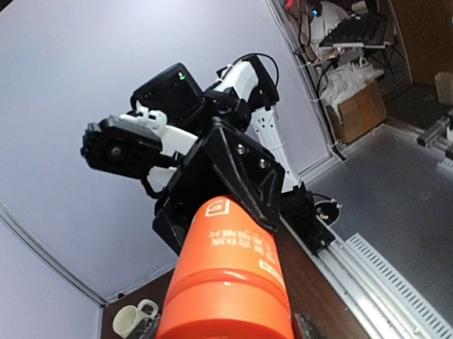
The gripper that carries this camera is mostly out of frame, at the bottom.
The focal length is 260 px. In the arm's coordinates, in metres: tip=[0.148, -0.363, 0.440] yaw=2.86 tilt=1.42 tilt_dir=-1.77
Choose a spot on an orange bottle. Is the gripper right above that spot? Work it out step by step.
Orange bottle: pixel (225, 324)
Going straight down, the gripper lands at: (224, 331)
Gap right in the image ≈ 0.012 m
Gap up in the image ≈ -0.010 m, ignoring height (the point only appears above the landing spot because of the viewpoint)
Image right, in the arm's axes = (cos(yaw), sin(yaw)) = (cos(2.86), sin(2.86)) = (-0.961, 0.278)
Image up, in the arm's axes = (-sin(yaw), cos(yaw)) = (-0.278, -0.961)
Move = gap right × image right + gap up × image up = 0.012 × (-0.961, 0.278) + (-0.010) × (-0.278, -0.961) = (-0.009, 0.013) m
Goal = tip + move = (0.148, -0.363) + (-0.009, 0.013) = (0.139, -0.350) m
Length of the move = √((-0.009)² + 0.013²) = 0.016 m
Lined up (within 0.02 m)? 0.016 < 0.02, so yes
